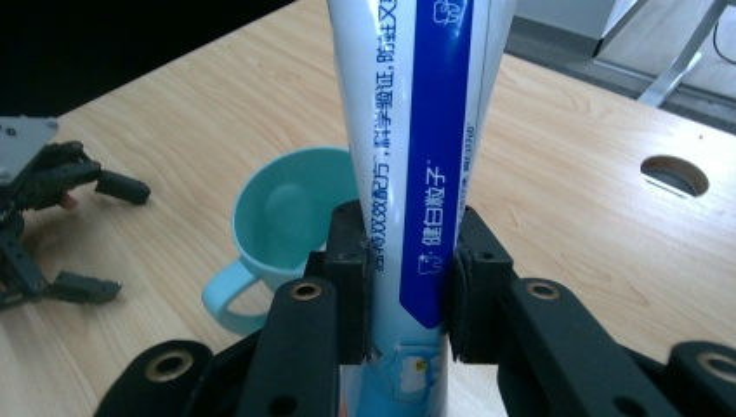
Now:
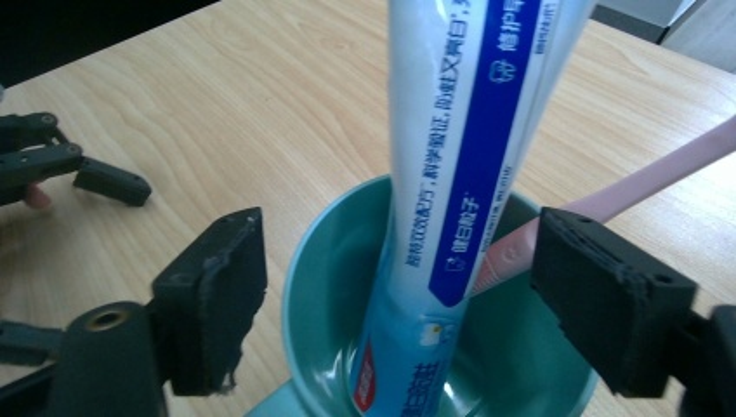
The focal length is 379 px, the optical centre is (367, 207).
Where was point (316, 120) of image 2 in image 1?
[271, 135]
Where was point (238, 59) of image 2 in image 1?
[211, 95]
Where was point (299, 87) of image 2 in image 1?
[258, 112]
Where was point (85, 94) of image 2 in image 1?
[94, 129]
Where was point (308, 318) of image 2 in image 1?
[248, 235]
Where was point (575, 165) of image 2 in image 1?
hidden
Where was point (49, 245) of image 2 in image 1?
[78, 237]
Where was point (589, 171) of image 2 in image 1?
hidden
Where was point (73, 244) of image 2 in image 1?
[95, 234]
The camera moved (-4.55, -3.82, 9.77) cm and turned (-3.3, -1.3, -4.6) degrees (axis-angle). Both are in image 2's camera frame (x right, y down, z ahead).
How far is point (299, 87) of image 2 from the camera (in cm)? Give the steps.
In image 1: (258, 112)
Lens distortion: small
Corrected for the turn = (258, 112) rotated by (3.3, 1.3, 4.6) degrees = (274, 81)
Disparity in x = 274 - 299 = -25 px
Pixels from centre = 274 - 367 = -93 px
Depth = (focal length * move right - pixels from centre * move ahead) / disparity = (379 * (-4.55) - (-93) * 9.77) / (-25) = (-1724.45 - (-908.61)) / (-25) = -815.84 / (-25) = 32.6 cm
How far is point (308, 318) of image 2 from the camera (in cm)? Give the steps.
In image 1: (248, 235)
Lens distortion: small
Corrected for the turn = (248, 235) rotated by (3.3, 1.3, 4.6) degrees = (257, 204)
Disparity in y = 204 - 318 = -114 px
Pixels from centre = 204 - 207 = -3 px
Depth = (focal length * move down - pixels from centre * move ahead) / disparity = (379 * (-3.82) - (-3) * 9.77) / (-114) = (-1447.78 - (-29.31)) / (-114) = -1418.47 / (-114) = 12.4 cm
